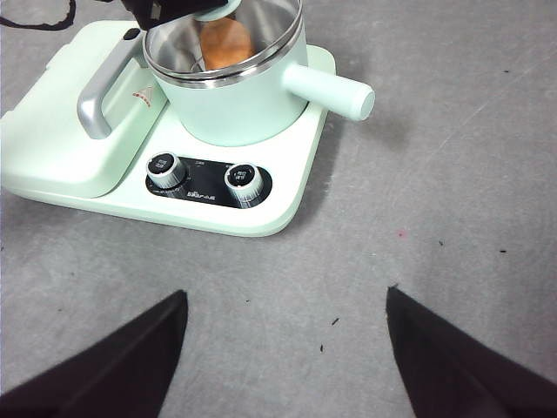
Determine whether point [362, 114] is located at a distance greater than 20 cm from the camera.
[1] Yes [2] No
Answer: [1] Yes
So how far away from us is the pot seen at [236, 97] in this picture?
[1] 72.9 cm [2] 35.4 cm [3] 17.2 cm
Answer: [2] 35.4 cm
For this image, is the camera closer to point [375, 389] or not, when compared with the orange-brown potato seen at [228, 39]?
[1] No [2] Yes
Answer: [2] Yes
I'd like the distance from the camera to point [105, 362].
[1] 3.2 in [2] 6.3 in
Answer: [1] 3.2 in
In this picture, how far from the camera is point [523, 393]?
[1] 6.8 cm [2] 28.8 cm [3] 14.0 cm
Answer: [1] 6.8 cm
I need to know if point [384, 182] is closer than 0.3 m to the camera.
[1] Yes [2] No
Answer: [2] No
